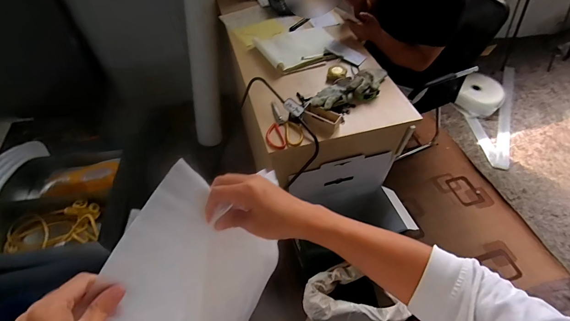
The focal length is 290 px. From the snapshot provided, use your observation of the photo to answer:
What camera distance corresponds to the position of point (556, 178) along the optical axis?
1.698 m

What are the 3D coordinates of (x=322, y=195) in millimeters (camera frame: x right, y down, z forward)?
(137, 127, 1052)

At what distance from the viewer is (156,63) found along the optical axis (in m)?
1.670

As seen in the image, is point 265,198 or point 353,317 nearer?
point 265,198

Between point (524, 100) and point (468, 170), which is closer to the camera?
point (468, 170)

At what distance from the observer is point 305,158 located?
866 mm

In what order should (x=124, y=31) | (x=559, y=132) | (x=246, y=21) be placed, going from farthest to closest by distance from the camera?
(x=559, y=132), (x=124, y=31), (x=246, y=21)

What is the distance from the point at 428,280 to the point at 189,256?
0.252m

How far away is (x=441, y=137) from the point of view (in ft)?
5.885

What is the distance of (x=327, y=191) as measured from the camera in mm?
1051

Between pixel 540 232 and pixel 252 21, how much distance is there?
1.742 m

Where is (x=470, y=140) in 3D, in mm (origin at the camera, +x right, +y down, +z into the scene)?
(1180, -130, 1854)

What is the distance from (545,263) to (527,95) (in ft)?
4.444

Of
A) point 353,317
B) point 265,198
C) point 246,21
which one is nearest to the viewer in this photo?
point 265,198

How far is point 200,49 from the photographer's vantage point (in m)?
1.480

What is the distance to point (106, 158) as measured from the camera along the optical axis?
3.717 feet

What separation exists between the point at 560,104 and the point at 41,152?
10.191ft

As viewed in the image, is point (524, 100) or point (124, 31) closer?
point (124, 31)

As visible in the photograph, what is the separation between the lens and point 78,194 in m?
1.043

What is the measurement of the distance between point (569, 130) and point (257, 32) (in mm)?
2145

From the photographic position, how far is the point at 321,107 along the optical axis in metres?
0.848

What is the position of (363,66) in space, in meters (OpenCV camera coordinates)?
(0.280, -0.335, 1.037)

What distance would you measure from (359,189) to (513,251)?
936 mm
